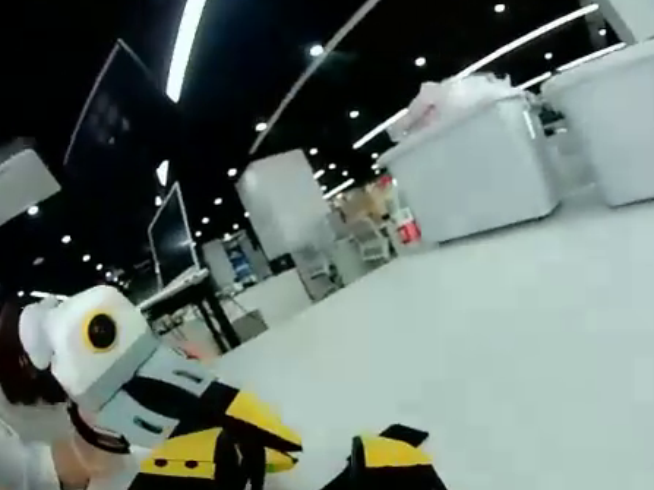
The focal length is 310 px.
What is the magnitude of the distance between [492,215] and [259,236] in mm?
4669

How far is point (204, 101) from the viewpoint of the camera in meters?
3.021

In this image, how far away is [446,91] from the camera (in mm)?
563

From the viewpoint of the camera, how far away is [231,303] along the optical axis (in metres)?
1.920

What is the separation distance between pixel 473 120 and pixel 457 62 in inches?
184.58

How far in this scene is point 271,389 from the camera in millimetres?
323

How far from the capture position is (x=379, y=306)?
0.481 meters

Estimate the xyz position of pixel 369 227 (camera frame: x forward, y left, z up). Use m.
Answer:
(3.313, -0.457, 0.193)

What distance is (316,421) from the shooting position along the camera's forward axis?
22.2 cm

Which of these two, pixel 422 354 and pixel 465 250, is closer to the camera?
pixel 422 354

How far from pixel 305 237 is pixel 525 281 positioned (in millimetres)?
4300

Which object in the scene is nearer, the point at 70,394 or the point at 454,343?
the point at 70,394

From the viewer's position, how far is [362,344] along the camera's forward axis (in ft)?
1.166

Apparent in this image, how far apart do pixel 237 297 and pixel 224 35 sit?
2311 mm

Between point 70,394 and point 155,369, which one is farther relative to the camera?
point 155,369

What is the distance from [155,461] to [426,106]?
0.744m

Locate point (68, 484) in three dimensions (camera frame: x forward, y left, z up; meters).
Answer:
(0.204, 0.346, -0.313)

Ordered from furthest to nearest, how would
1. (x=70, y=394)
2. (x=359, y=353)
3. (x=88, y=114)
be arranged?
(x=88, y=114) > (x=359, y=353) > (x=70, y=394)

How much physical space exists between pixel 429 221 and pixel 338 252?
9.742 ft

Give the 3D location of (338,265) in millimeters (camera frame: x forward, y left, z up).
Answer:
(3773, -144, -248)

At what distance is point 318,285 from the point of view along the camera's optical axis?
4.393 meters

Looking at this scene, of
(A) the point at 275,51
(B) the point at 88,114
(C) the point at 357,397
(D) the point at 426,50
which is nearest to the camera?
(C) the point at 357,397

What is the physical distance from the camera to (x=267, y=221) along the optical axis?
478.3 cm
